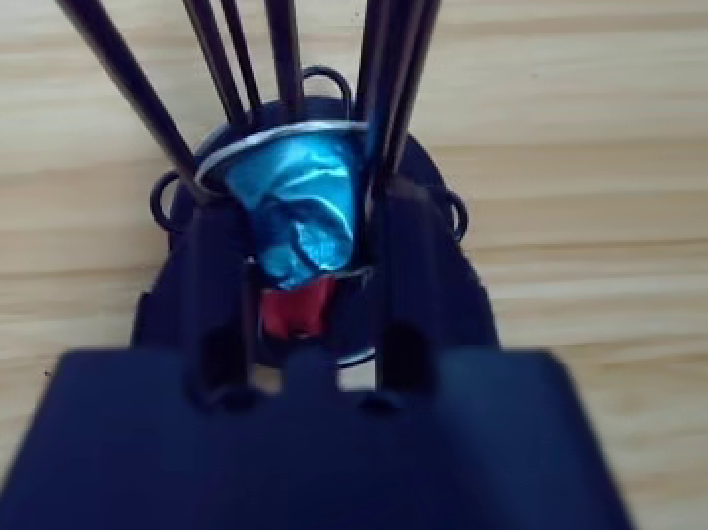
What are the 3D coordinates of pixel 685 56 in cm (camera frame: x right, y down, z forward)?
(15.0, -9.5, 27.2)

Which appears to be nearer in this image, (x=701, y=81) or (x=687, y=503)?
(x=687, y=503)

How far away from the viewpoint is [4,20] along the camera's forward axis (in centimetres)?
23.7

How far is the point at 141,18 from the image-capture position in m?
0.24

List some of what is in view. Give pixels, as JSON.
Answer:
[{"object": "blue capsule", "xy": [300, 207]}]

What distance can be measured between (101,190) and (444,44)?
0.16 metres

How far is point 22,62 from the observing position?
235 mm

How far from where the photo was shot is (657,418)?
24.2 cm

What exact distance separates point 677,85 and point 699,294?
0.307 feet

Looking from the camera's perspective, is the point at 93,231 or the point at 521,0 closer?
the point at 93,231

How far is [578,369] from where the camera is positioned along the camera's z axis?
0.24m

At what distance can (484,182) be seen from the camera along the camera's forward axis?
251 mm

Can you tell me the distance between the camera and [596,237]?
0.25 m

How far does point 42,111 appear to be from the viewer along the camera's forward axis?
0.23m

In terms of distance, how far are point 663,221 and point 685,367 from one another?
6.0cm

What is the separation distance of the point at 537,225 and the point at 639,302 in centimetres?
5.0

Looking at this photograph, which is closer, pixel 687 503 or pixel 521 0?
pixel 687 503

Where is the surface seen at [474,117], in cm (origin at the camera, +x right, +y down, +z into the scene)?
(5.2, -6.4, 25.5)
